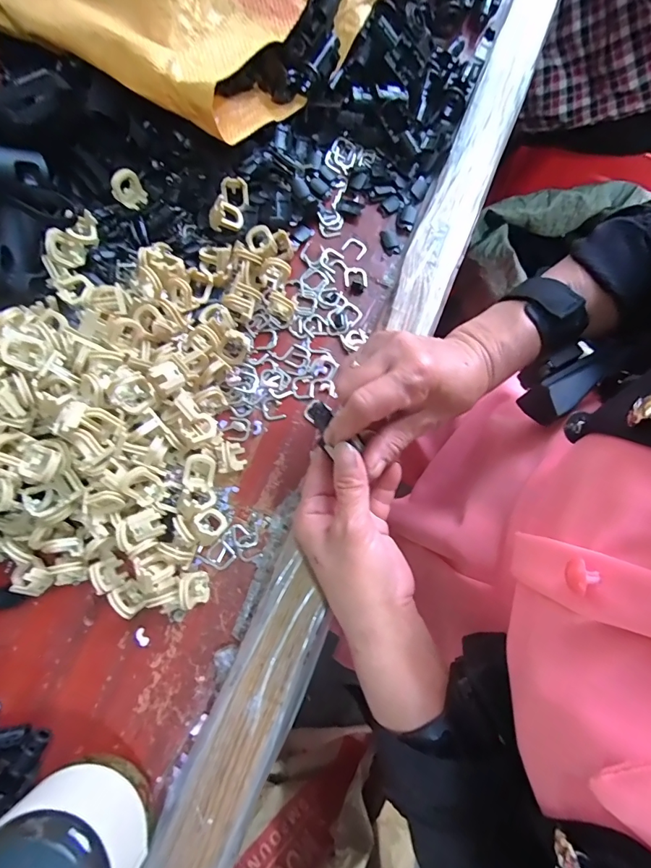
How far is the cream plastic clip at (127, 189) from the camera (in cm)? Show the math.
Endpoints: (116, 170), (138, 209)
Actual size ≈ 3.6 cm
Size in the image = sqrt((138 - 116)^2 + (209 - 170)^2) = 45 px
Focal length ≈ 420 px
Depth = focal length * actual size / size in the image = 420 * 3.6 / 45 = 33.6 cm
